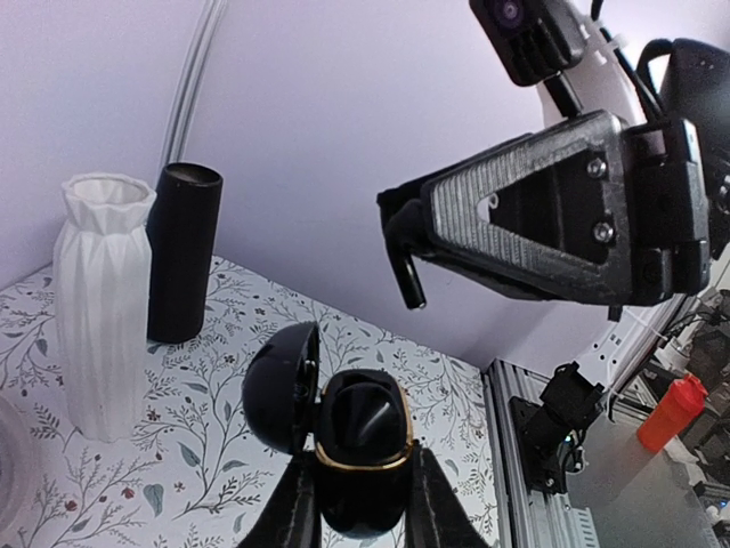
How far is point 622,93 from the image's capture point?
123 millimetres

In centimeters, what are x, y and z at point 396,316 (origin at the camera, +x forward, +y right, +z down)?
(71.6, 6.5, 8.9)

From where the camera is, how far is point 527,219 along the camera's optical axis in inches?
5.23

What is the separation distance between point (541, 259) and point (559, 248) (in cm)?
2.6

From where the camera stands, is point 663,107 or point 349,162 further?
point 349,162

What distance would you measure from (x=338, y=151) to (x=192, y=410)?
455mm

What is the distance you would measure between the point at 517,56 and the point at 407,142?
483 mm

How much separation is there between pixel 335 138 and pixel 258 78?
0.589ft

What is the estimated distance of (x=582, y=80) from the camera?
0.433 ft

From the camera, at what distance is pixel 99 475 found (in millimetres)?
261

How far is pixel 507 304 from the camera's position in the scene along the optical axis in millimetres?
684

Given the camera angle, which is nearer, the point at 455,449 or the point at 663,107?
the point at 663,107

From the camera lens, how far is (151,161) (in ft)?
2.083

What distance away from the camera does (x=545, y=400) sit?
485 mm

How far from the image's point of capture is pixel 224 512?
11.40 inches

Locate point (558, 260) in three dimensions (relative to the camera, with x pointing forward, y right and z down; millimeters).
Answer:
(104, 58, -2)

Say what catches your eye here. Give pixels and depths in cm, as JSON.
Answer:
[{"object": "black cylinder", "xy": [183, 251], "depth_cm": 39.5}, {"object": "open black charging case", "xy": [363, 440], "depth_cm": 7.7}]

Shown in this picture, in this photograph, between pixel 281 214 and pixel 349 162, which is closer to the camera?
pixel 349 162
